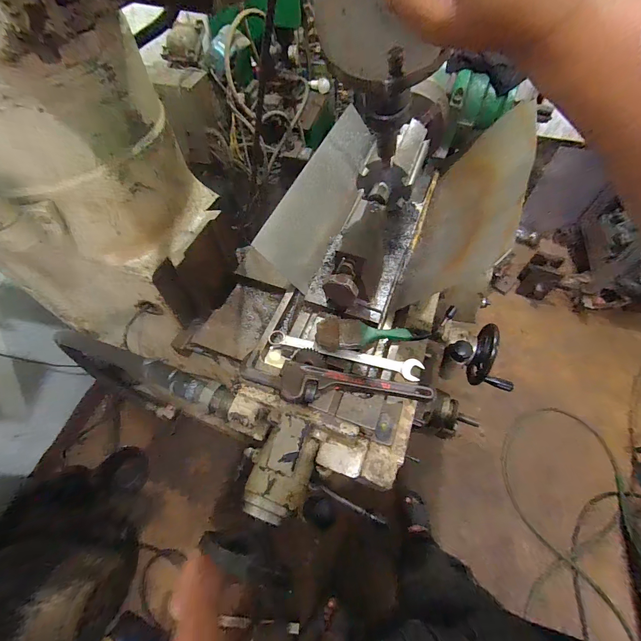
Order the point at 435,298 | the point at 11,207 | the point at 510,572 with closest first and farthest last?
the point at 11,207 < the point at 435,298 < the point at 510,572

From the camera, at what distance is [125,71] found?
51.4cm

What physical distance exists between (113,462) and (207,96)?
166.1cm

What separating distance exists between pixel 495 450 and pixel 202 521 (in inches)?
56.20

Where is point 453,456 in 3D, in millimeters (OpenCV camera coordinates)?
(614, 627, 1495)

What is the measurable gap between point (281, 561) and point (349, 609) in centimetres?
31.0

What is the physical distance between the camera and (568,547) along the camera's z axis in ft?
4.564

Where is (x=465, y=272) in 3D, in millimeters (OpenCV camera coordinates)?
(405, -134, 909)

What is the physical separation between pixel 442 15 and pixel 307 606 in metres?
1.662

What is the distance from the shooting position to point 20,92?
422mm

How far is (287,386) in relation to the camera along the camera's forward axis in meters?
0.536

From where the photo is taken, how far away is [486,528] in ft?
4.515

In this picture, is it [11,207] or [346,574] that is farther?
[346,574]

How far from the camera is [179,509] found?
4.885 ft

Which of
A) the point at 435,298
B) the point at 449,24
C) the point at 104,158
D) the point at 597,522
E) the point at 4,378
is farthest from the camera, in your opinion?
the point at 597,522

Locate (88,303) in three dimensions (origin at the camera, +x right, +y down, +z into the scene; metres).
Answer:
(-0.543, -0.040, 0.760)

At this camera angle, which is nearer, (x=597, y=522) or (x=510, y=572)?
(x=510, y=572)

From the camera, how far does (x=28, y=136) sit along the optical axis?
452 millimetres

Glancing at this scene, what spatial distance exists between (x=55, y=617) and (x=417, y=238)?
1388mm

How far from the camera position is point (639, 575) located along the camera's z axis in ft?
4.177

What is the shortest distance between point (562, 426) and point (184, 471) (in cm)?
187.1

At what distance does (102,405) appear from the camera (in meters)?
1.670

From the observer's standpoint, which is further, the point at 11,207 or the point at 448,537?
the point at 448,537
